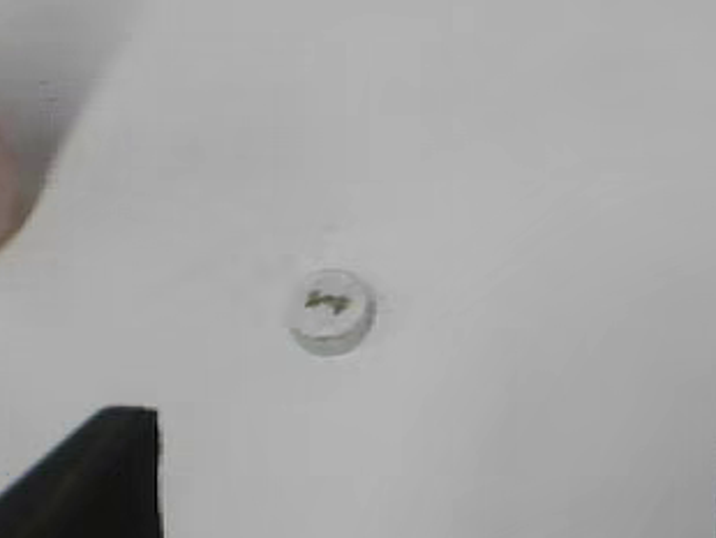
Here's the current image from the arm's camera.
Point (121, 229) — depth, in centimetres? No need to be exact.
45

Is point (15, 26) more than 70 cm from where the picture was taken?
No.

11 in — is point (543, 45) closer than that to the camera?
No.

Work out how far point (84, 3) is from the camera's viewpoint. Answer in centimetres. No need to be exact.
53

